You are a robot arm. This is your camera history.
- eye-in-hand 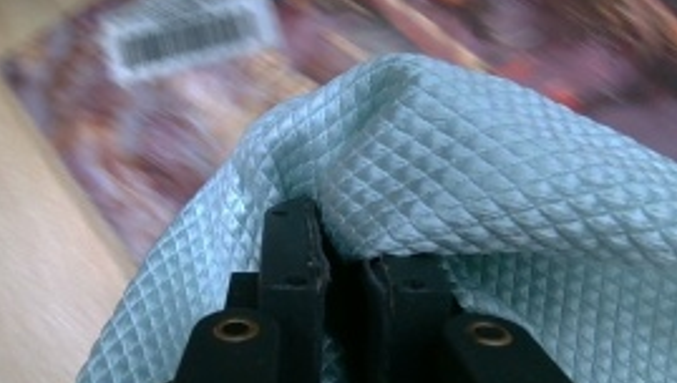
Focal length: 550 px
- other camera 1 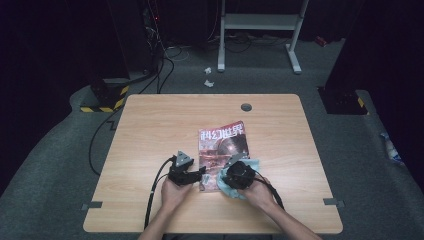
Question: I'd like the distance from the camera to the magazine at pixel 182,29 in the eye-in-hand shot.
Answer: 13.9 centimetres.

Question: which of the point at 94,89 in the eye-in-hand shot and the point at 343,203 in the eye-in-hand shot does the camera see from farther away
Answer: The point at 94,89 in the eye-in-hand shot.

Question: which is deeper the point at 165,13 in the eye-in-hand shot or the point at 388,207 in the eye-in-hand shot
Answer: The point at 165,13 in the eye-in-hand shot.

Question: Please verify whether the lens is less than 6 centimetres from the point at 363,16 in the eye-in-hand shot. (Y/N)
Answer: N.

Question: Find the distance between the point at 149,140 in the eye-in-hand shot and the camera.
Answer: 12.9 centimetres.

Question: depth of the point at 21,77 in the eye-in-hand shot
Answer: 13.2 centimetres.

